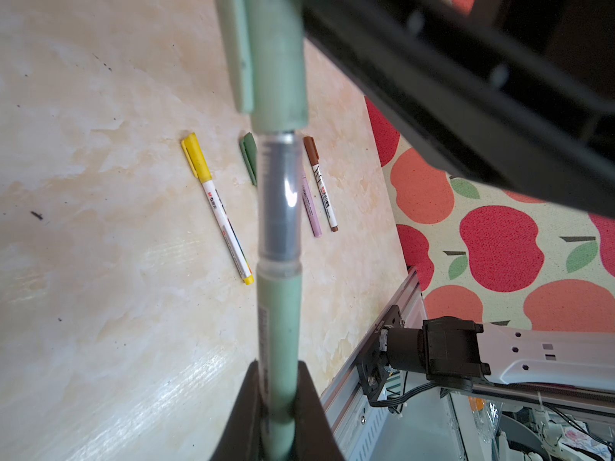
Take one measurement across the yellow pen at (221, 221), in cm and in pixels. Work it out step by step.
True size ≈ 14.0 cm
Edge pixels: (187, 137), (247, 284)
Size in pixels = √((247 - 187)² + (284 - 137)²) = 159 px
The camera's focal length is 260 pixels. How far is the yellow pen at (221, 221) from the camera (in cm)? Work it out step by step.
Distance = focal length · true size / size in pixels = 260 · 14.0 / 159 = 22.9 cm
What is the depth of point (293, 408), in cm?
7.2
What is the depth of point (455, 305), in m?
0.652
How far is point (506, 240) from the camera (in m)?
0.570
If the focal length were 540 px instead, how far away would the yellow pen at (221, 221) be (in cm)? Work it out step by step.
Distance = focal length · true size / size in pixels = 540 · 14.0 / 159 = 47.5 cm
